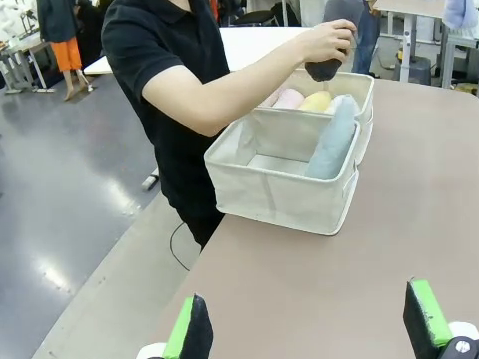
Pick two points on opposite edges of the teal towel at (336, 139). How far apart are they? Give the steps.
Actual span ≈ 6.5 cm
Edges: (321, 133), (350, 145)
Apparent span = √((350 − 321)² + (145 − 133)²) = 31 px
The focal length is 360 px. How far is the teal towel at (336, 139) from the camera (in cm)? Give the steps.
Depth = focal length × actual span / apparent span = 360 × 6.5 / 31 = 75.5 cm
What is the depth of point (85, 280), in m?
1.771
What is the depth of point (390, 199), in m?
0.767
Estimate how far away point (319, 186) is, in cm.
63.4
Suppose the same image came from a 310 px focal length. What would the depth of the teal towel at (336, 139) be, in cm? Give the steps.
Depth = focal length × actual span / apparent span = 310 × 6.5 / 31 = 65.0 cm
